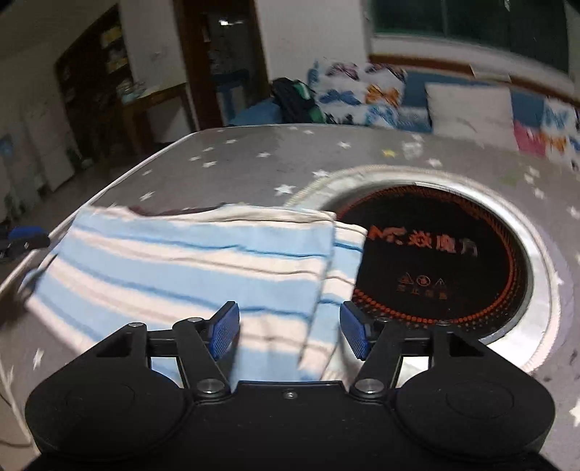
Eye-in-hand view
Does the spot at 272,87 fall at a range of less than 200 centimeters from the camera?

Yes.

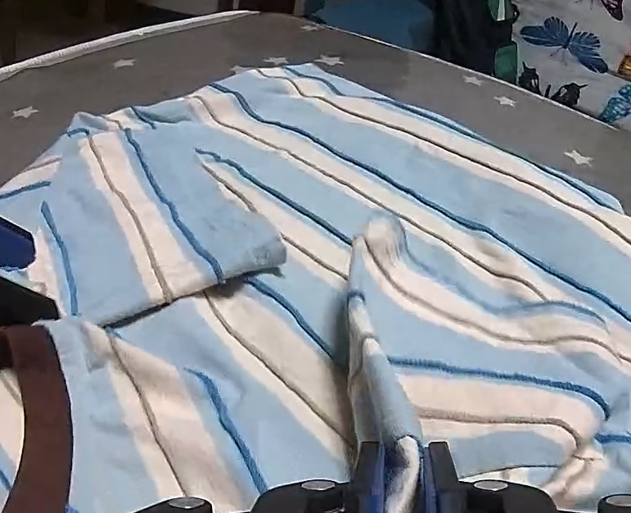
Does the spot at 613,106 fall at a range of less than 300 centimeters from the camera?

Yes.

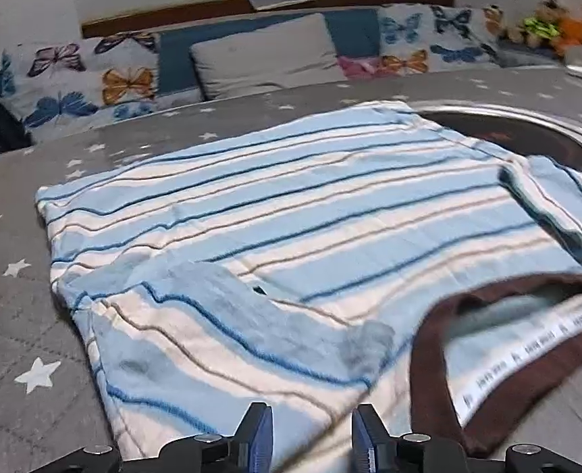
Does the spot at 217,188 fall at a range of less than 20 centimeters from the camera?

No.

